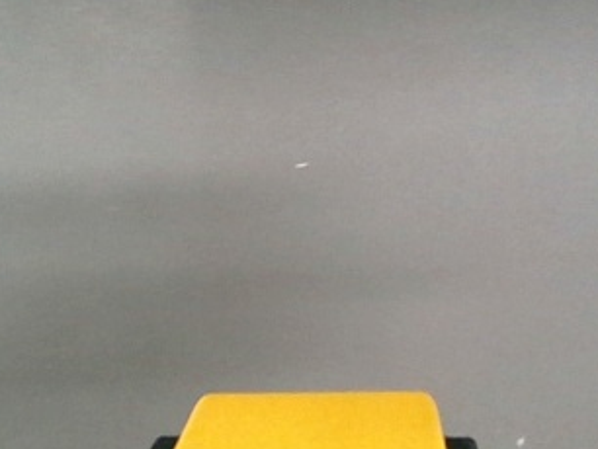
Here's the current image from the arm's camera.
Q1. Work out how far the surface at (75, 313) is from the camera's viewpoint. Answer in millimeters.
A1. roughly 481 mm

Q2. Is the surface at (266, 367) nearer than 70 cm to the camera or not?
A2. yes

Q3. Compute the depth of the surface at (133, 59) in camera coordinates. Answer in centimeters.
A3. roughly 44.1 cm

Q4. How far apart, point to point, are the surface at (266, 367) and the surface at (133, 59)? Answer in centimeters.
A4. roughly 20.5 cm

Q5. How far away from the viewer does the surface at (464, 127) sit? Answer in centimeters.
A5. roughly 43.9 cm

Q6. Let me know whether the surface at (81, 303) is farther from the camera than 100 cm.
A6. no

